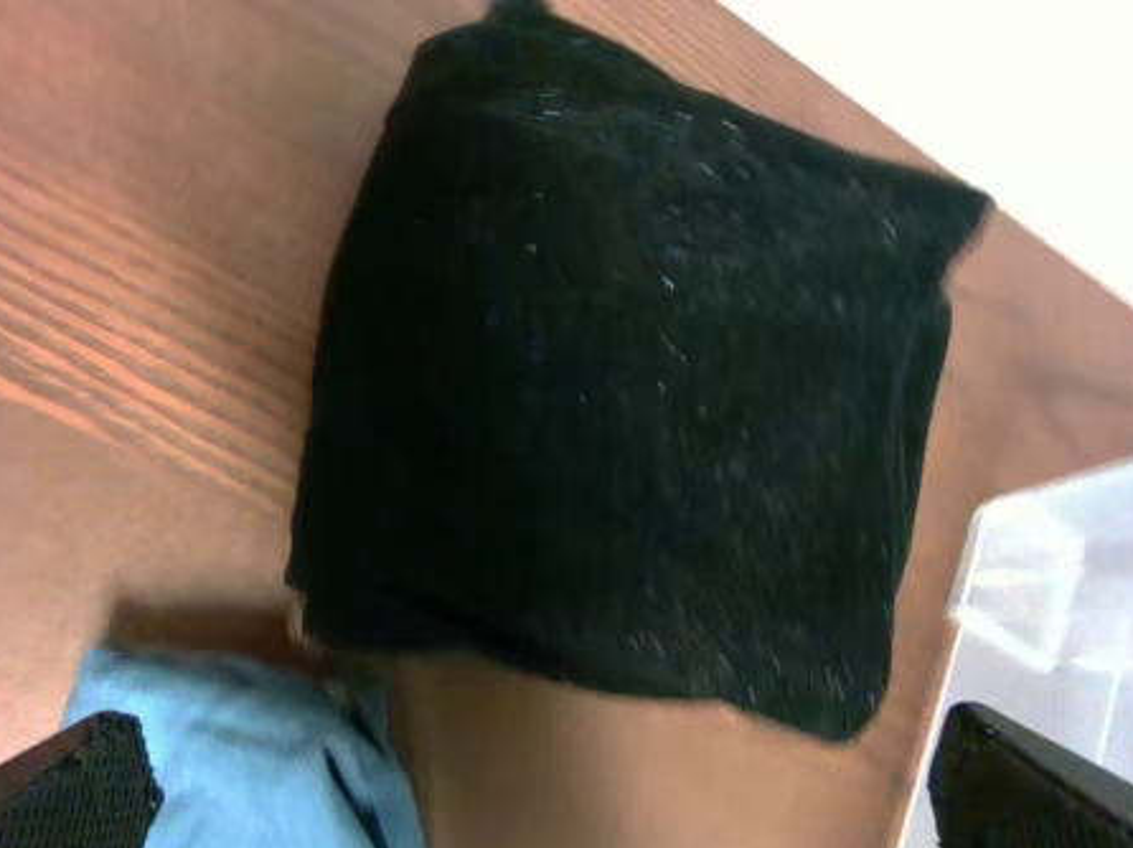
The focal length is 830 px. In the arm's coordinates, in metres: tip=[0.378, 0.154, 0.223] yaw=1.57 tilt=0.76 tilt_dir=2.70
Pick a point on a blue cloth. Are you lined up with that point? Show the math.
Blue cloth: at (252, 778)
Where the gripper would land if it went straight down: (300, 679)
Gap right in the picture ≈ -0.014 m
Gap up in the picture ≈ -0.028 m
Picture right, in the arm's axes = (cos(yaw), sin(yaw)) = (cos(1.57), sin(1.57)) = (0.001, 1.000)
Picture up, in the arm's axes = (-sin(yaw), cos(yaw)) = (-1.000, 0.001)
Move = gap right * picture right + gap up * picture up = -0.014 * (0.001, 1.000) + (-0.028) * (-1.000, 0.001) = (0.028, -0.014) m
Goal = tip + move = (0.378, 0.154) + (0.028, -0.014) = (0.406, 0.140) m
Length of the move = sqrt(0.028^2 + (-0.014)^2) = 0.031 m
Lined up (within 0.02 m)? 0.031 >= 0.02, so no
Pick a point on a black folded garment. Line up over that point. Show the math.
Black folded garment: at (643, 382)
Where the gripper would land if it went straight down: (300, 679)
Gap right in the picture ≈ 0.124 m
Gap up in the picture ≈ 0.112 m
Picture right, in the arm's axes = (cos(yaw), sin(yaw)) = (cos(1.57), sin(1.57)) = (0.001, 1.000)
Picture up, in the arm's axes = (-sin(yaw), cos(yaw)) = (-1.000, 0.001)
Move = gap right * picture right + gap up * picture up = 0.124 * (0.001, 1.000) + 0.112 * (-1.000, 0.001) = (-0.112, 0.124) m
Goal = tip + move = (0.378, 0.154) + (-0.112, 0.124) = (0.266, 0.278) m
Length of the move = sqrt((-0.112)^2 + 0.124^2) = 0.167 m
Lined up before the move (within 0.02 m)? 0.167 >= 0.02, so no
